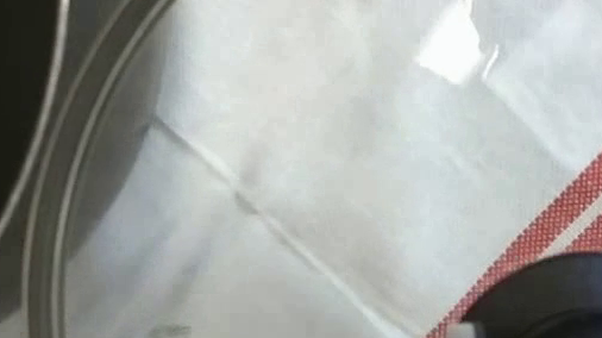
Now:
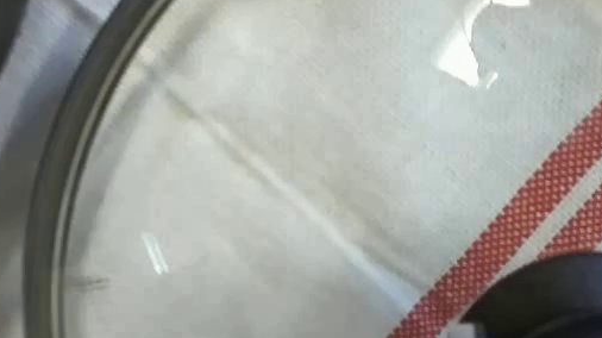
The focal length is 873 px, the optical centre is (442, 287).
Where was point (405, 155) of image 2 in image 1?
[406, 241]
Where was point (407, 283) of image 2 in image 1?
[406, 335]
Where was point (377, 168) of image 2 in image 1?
[386, 250]
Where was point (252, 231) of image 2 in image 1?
[294, 295]
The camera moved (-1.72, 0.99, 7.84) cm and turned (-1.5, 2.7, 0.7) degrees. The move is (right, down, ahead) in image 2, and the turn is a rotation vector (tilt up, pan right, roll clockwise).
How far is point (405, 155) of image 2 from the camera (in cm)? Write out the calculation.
Same point in image 1: (406, 241)
Lens distortion: small
Without the rotation = (406, 241) rotated by (1.5, -2.7, -0.7) degrees = (364, 219)
Parallax in y = 219 - 155 = 64 px
Pixels from centre = 219 - 287 = -68 px
Depth = (focal length * move down - pixels from centre * move ahead) / parallax = (873 * 0.99 - (-68) * 7.84) / 64 = (864.27 - (-533.12)) / 64 = 1397.39 / 64 = 21.8 cm
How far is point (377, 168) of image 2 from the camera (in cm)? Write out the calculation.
Same point in image 1: (386, 250)
Lens distortion: small
Without the rotation = (386, 250) rotated by (1.5, -2.7, -0.7) degrees = (344, 228)
Parallax in y = 228 - 168 = 60 px
Pixels from centre = 228 - 287 = -59 px
Depth = (focal length * move down - pixels from centre * move ahead) / parallax = (873 * 0.99 - (-59) * 7.84) / 60 = (864.27 - (-462.56)) / 60 = 1326.83 / 60 = 22.1 cm
